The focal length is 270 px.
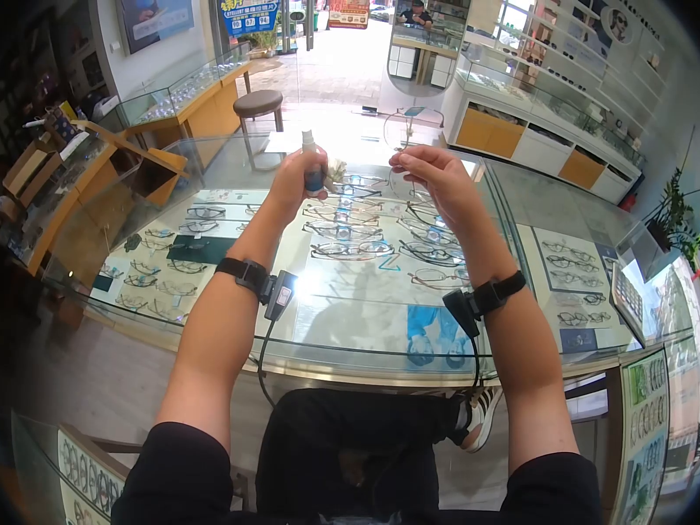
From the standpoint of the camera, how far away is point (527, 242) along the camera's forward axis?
74.9cm

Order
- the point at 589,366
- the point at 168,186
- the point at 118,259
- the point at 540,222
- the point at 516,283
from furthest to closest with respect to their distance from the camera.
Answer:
the point at 540,222 > the point at 118,259 > the point at 589,366 > the point at 168,186 > the point at 516,283

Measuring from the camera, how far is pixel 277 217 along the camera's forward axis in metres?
0.354

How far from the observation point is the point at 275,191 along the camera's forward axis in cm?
35.1

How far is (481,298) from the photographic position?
1.045 ft

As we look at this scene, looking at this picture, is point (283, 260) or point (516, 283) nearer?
point (516, 283)

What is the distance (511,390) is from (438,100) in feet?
7.876

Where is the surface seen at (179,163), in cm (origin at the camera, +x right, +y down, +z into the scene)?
(-38.6, -22.8, 48.9)

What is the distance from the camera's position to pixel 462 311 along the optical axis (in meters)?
0.340

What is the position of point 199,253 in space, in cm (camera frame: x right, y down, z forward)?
(-41.4, -2.8, 66.0)

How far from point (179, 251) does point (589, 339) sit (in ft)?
4.178

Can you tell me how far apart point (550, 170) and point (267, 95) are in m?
2.564

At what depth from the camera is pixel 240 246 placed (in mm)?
335

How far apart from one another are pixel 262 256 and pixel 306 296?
29.0 centimetres

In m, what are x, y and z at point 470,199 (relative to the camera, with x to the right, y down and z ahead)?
(0.144, -0.076, 0.293)

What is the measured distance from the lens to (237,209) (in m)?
0.745

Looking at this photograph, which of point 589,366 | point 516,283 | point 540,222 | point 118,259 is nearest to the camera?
point 516,283

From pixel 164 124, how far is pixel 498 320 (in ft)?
8.079

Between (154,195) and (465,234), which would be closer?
(465,234)

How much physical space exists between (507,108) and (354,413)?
89.82 inches

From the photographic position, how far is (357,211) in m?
0.482

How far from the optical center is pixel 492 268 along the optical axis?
0.301 metres

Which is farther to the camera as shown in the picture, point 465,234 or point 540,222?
point 540,222
